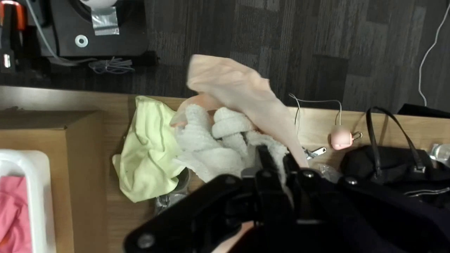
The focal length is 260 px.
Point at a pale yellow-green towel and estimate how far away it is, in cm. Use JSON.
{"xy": [147, 171], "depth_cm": 63.1}
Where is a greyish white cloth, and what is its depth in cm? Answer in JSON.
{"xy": [227, 159], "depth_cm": 17.2}
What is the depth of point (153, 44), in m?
1.349
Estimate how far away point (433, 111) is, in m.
0.977
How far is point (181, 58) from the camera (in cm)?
139.2
